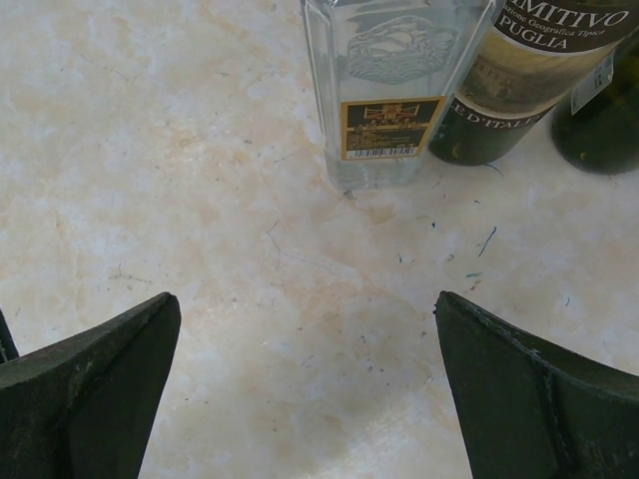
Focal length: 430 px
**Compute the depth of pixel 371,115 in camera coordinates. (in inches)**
Roughly 7.7 inches.

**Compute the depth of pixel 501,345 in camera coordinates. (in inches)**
Approximately 3.9 inches.

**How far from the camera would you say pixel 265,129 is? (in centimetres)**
Estimated at 32.7 centimetres.

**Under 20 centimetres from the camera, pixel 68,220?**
no

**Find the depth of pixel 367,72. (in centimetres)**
Roughly 16.0 centimetres from the viewpoint.

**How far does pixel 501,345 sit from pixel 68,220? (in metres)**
About 0.325 metres.

